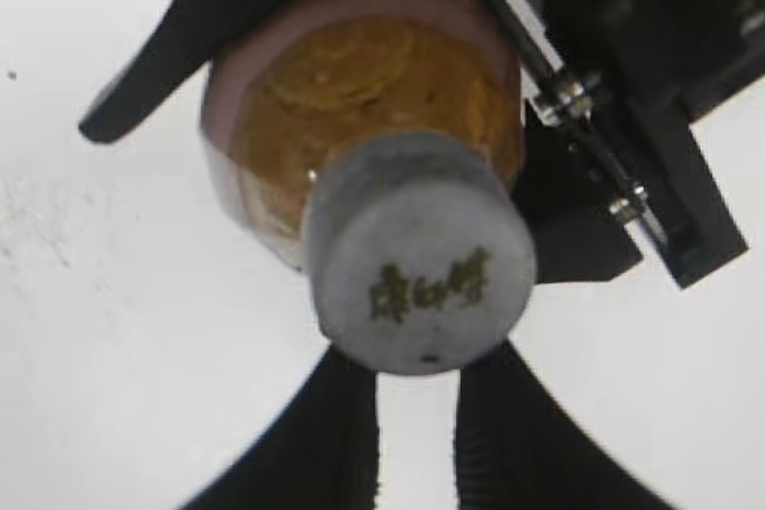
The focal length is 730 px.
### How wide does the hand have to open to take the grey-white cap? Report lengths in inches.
1.1

